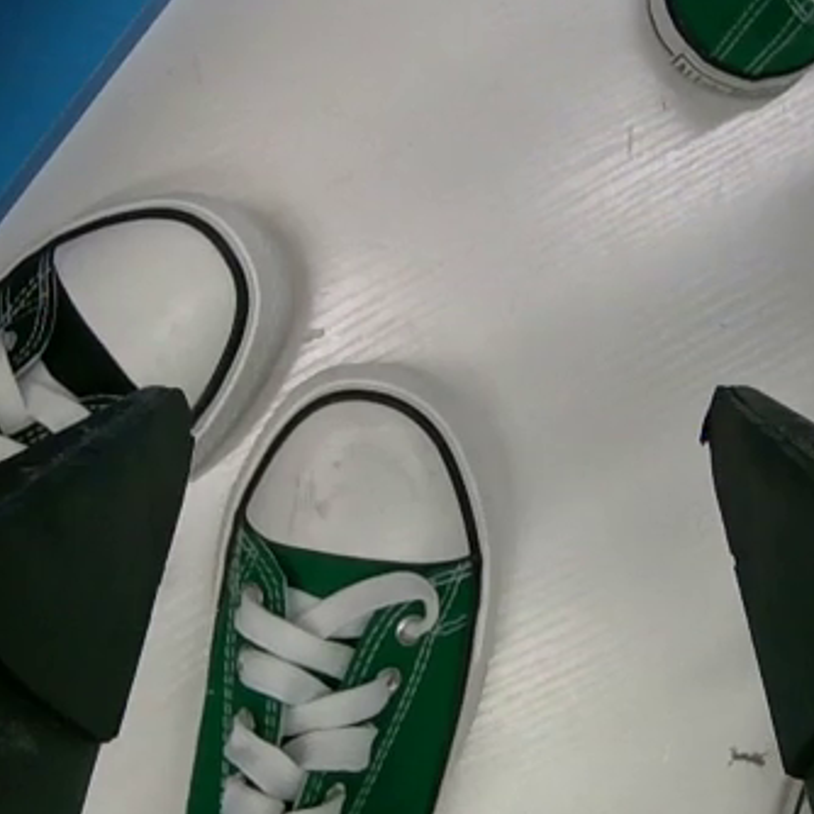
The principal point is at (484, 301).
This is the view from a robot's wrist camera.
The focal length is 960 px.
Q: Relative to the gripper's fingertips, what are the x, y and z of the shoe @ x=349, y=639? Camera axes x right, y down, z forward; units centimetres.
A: -3.5, 8.5, 13.6
